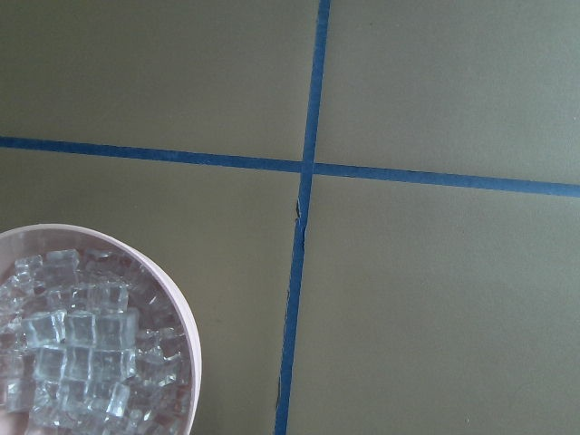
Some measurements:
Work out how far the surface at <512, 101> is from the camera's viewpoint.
About 36.0 centimeters.

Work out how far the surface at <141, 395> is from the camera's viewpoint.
About 31.1 centimeters.

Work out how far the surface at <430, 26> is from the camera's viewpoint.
About 36.9 centimeters.

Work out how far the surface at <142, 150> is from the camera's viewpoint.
About 38.0 centimeters.

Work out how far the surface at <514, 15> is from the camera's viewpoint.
About 36.4 centimeters.

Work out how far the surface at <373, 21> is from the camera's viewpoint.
About 37.2 centimeters.

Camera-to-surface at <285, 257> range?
It's about 36.4 centimeters away.

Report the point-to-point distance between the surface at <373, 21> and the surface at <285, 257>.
My estimate is 22.4 centimeters.

